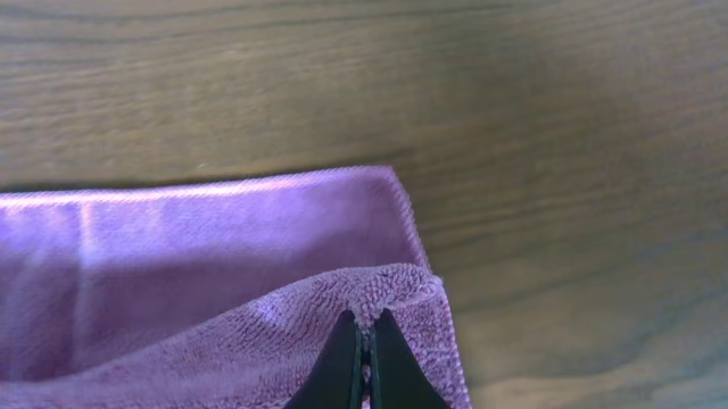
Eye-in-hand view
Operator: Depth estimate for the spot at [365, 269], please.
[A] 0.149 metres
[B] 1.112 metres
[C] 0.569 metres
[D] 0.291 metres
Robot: [A] 0.149 metres
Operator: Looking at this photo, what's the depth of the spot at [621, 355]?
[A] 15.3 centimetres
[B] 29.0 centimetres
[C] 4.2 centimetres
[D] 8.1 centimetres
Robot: [A] 15.3 centimetres
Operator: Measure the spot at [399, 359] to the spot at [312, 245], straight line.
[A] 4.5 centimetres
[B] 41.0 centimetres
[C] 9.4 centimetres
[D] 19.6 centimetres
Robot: [C] 9.4 centimetres
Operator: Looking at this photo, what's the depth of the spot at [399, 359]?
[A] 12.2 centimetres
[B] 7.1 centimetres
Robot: [B] 7.1 centimetres
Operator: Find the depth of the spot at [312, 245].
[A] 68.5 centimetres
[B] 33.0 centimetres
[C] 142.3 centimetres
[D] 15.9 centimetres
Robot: [D] 15.9 centimetres
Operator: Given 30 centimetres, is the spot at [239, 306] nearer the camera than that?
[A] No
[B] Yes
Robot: [B] Yes
